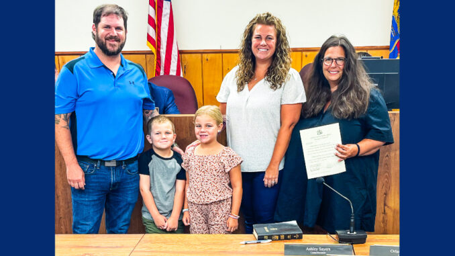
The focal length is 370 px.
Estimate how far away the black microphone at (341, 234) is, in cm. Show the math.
Edges: (322, 177), (346, 243)
Real size across the view ≈ 28.1 cm
Apparent size = √((346 − 322)² + (243 − 177)²) = 70 px
Distance = focal length × real size / apparent size = 370 × 28.1 / 70 = 148.5 cm
